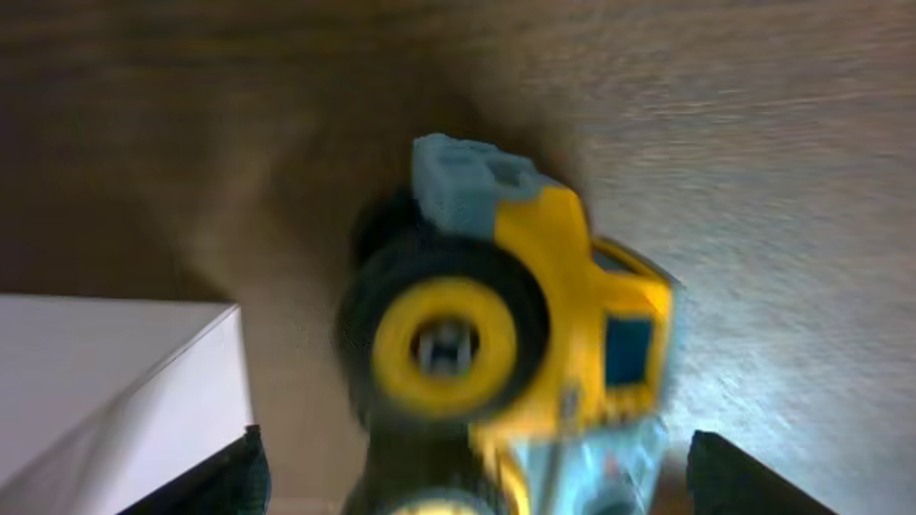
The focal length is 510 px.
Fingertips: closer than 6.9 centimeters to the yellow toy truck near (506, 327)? yes
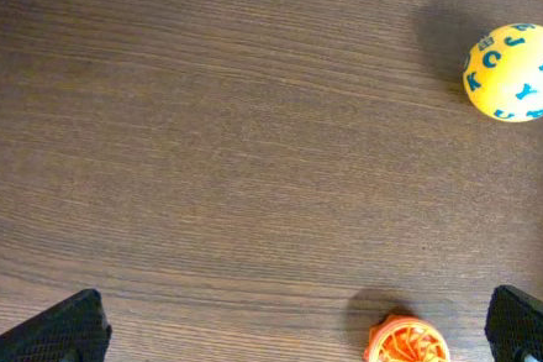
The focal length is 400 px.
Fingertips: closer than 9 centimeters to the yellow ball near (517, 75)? no
